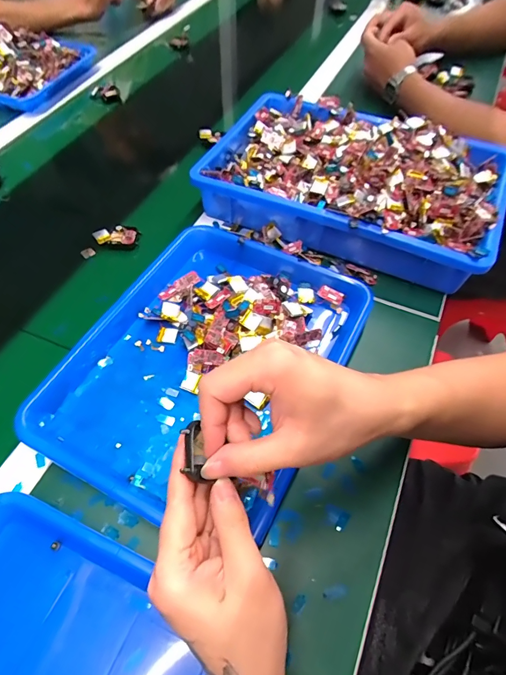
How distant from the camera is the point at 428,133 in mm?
535

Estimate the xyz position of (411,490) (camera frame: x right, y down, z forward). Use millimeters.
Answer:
(192, 191, 460)

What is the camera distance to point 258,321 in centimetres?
40.5

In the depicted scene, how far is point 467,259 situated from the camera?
42.4 centimetres

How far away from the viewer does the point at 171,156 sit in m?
1.369

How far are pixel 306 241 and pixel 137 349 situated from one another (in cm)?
25.9

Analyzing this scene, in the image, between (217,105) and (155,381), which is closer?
(155,381)

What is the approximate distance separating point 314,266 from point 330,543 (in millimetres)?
297

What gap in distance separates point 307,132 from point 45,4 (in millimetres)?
757

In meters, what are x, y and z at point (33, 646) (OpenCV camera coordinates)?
(-0.165, 0.233, 0.251)

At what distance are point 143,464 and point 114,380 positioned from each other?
3.97 inches

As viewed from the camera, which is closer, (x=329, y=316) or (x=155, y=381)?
(x=155, y=381)

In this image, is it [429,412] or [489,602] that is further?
[489,602]

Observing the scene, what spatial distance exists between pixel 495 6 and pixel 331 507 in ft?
3.097

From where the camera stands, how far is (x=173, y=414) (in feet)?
1.191

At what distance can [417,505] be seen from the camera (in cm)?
44.5

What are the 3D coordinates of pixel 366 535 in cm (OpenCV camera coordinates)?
(9.7, 17.3, 31.6)

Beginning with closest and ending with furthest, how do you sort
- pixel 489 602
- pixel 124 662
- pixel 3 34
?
pixel 124 662
pixel 489 602
pixel 3 34

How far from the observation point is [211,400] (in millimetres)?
214

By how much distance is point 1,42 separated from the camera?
0.763 meters

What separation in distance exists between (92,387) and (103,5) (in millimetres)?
923

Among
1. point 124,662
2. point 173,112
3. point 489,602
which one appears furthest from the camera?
point 173,112

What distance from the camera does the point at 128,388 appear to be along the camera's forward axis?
380 mm
